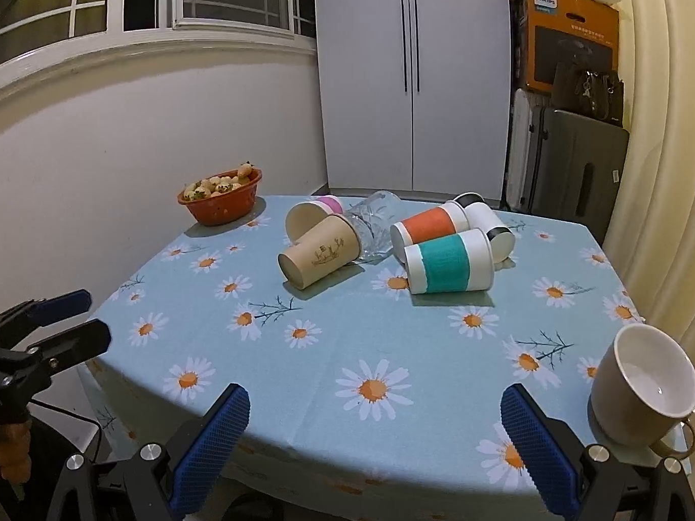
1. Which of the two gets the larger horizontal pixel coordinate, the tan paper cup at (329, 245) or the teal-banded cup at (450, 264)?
the teal-banded cup
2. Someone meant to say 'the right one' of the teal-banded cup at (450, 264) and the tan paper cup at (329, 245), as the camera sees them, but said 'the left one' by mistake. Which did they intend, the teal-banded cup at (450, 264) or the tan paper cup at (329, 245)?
the teal-banded cup
